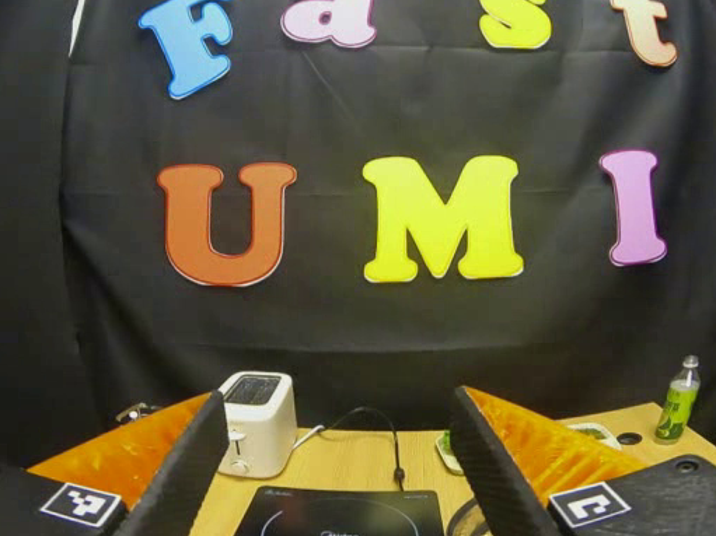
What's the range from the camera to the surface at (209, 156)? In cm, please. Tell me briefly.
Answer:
Approximately 89.5 centimetres.
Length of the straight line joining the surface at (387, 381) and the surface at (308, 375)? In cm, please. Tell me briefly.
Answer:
About 16.4 centimetres.
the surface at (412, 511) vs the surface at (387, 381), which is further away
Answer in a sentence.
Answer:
That would be the surface at (387, 381).
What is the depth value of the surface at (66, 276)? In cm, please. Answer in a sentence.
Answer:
The surface at (66, 276) sits about 88.5 centimetres away.
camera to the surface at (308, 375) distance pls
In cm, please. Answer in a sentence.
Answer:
The camera is 92.2 centimetres from the surface at (308, 375).
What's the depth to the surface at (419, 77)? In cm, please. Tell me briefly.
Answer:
Roughly 89.6 centimetres from the viewpoint.
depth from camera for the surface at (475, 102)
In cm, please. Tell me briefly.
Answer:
Estimated at 90.2 centimetres.
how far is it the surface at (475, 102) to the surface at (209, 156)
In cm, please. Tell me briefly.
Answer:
Roughly 60.2 centimetres in a straight line.
